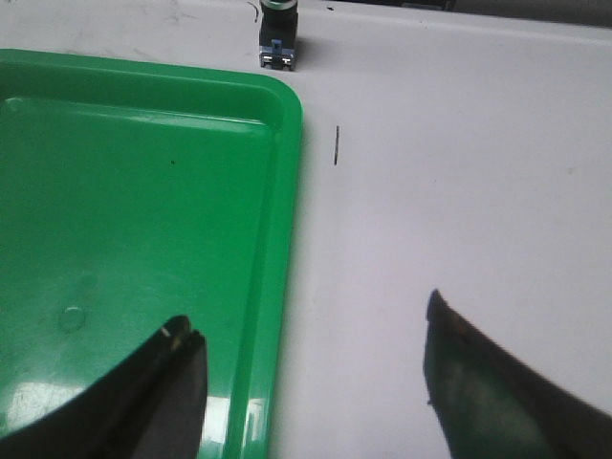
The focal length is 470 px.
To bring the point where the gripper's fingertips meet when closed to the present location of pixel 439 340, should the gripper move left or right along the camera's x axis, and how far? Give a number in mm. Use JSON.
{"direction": "right", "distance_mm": 27}

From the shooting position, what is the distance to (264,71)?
0.409m

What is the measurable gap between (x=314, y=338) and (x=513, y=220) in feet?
0.580

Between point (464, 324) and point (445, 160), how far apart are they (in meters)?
0.296

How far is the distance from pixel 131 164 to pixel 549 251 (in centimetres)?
31.4

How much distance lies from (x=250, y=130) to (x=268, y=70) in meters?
0.069

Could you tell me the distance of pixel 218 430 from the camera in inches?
10.89

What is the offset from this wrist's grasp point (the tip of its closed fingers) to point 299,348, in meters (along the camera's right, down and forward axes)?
(-0.005, 0.051, 0.185)

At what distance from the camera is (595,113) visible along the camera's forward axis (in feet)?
1.343

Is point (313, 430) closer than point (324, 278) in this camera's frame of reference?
Yes

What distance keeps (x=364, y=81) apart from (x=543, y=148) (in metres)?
0.157

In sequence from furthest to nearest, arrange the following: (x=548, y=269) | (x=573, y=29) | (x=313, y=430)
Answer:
(x=573, y=29), (x=548, y=269), (x=313, y=430)

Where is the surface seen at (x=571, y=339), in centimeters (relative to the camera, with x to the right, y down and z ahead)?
(17.8, 8.1, 31.5)

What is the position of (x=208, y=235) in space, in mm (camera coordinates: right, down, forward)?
(-66, 12, 332)

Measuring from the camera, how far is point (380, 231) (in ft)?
1.129

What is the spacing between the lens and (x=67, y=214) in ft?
1.091

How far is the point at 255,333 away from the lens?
0.280 metres

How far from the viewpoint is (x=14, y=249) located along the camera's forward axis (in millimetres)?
319

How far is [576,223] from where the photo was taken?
0.357m

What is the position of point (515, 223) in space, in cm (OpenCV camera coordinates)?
(15.9, 0.4, 35.5)

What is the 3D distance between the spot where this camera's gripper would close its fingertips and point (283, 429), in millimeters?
188

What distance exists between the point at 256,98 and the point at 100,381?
0.307 metres

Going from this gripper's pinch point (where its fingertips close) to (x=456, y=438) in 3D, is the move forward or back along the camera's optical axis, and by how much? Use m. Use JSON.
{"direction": "back", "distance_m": 0.021}

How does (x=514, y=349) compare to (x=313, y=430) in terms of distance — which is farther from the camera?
(x=514, y=349)

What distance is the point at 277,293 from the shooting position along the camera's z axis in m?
0.291

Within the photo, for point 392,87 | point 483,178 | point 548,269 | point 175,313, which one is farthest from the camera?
point 392,87

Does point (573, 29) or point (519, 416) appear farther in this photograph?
point (573, 29)
